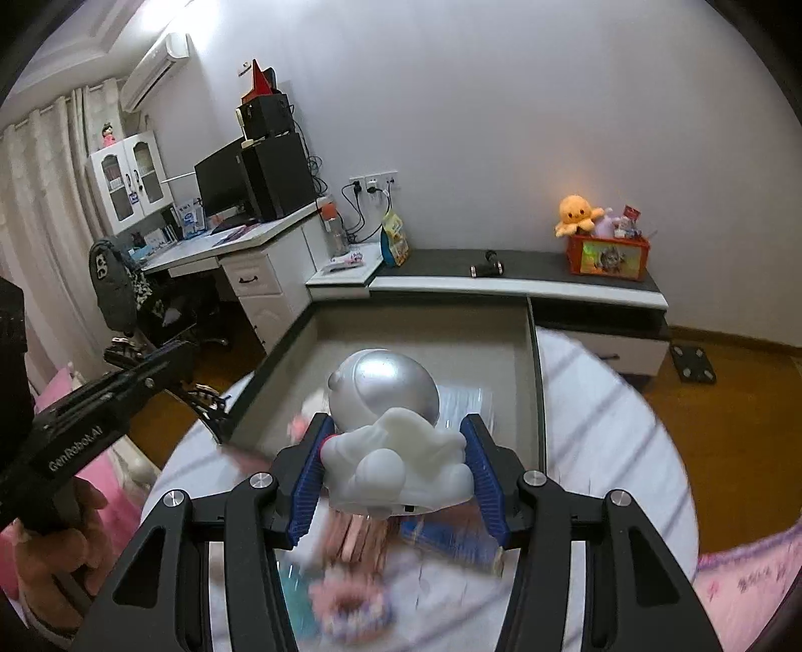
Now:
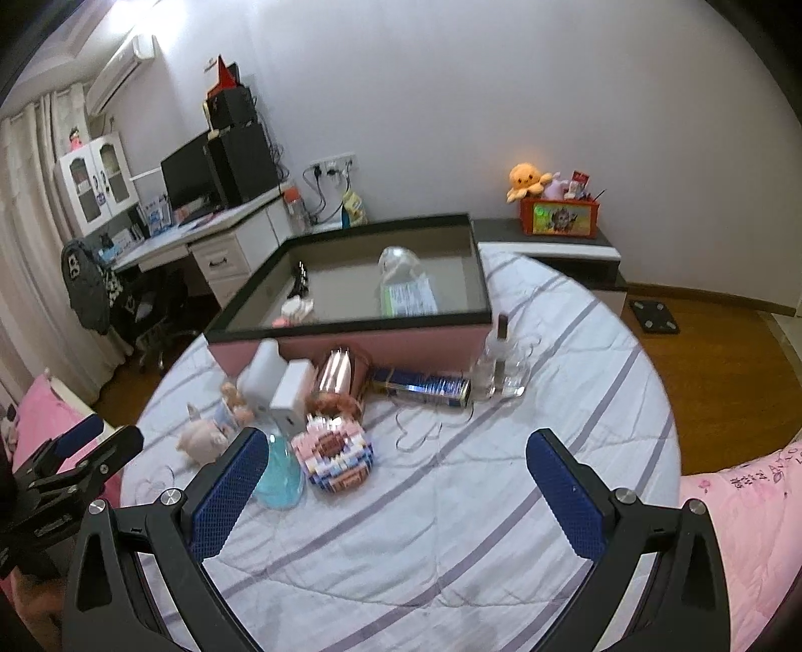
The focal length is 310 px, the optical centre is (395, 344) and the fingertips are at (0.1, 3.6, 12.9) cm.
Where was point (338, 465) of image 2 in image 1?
[355, 626]
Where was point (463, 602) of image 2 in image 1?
out of view
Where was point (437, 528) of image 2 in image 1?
out of view
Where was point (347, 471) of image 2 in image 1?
[363, 633]
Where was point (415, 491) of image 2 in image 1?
out of view
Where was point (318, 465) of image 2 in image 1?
[334, 624]
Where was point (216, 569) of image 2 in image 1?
out of view
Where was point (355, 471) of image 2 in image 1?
[371, 633]
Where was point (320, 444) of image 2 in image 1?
[338, 603]
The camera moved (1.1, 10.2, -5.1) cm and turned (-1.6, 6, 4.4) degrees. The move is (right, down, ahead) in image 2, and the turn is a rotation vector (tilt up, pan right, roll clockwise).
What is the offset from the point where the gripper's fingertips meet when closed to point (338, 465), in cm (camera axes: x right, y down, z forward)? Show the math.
Same point in image 1: (355, 626)
Lens distortion: too large to triangulate
Depth ≈ 19.1 cm
Right of the camera ≈ -3.8 cm
Down from the camera ≈ 8.0 cm
From the fingertips = (right, down, depth) − fingertips = (-3.8, 8.0, 19.1) − (0.1, 3.6, 12.9) = (-3.9, 4.4, 6.2) cm
Between the fingers? no
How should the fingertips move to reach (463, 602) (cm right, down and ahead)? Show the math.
Same point in image 1: out of view, so can't triangulate
Depth ≈ 12.3 cm
Right of the camera ≈ 3.8 cm
Down from the camera ≈ 14.2 cm
From the fingertips = (right, down, depth) − fingertips = (3.8, 14.2, 12.3) − (0.1, 3.6, 12.9) = (3.7, 10.6, -0.6) cm
Between the fingers? no
